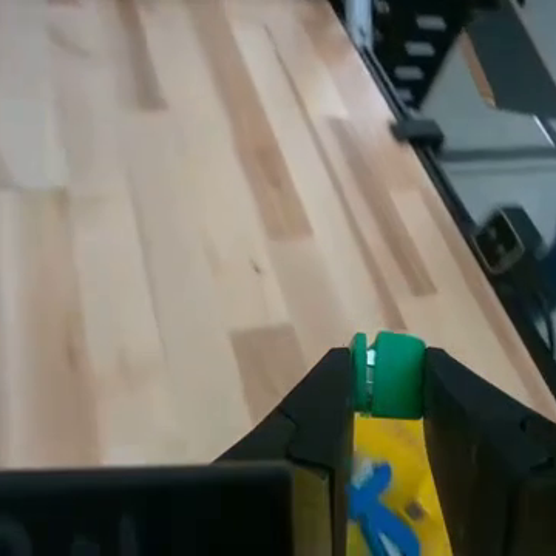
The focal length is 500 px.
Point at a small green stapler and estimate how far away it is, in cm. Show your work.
Location: (386, 376)
Edges: (386, 416), (390, 331)
Apparent span = √((390 − 386)² + (416 − 331)²) = 85 px
Real span ≈ 1.7 cm
Depth = focal length × real span / apparent span = 500 × 1.7 / 85 = 10.0 cm
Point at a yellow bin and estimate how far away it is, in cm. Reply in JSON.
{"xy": [388, 491], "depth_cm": 30.6}
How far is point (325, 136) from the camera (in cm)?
48.6
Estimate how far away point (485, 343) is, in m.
0.406
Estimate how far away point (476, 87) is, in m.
2.256
